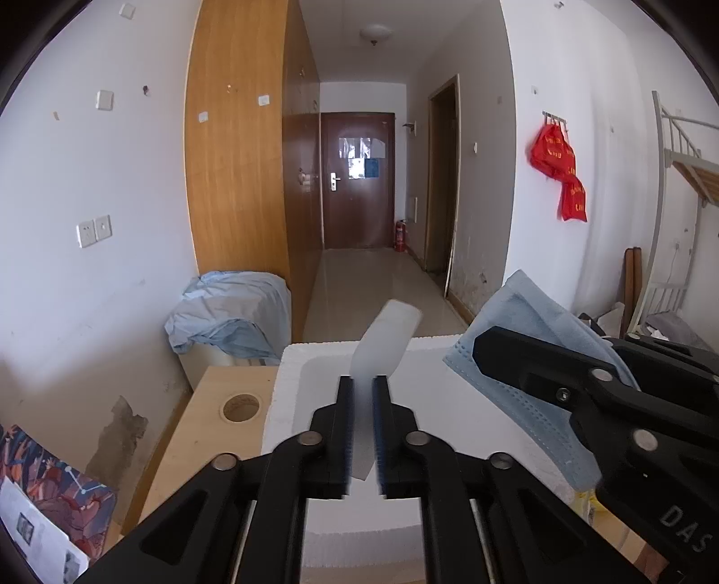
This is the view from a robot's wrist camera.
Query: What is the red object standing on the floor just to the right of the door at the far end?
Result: A fire extinguisher
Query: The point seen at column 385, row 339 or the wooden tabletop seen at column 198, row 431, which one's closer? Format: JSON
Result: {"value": "point seen at column 385, row 339"}
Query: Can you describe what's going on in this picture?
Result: Black robotic grippers hold a whitish translucent item and a pale blue item over a white box, in a room with a tall wooden cabinet, a bunk bed and a short hallway leading to a door.
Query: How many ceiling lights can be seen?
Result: One
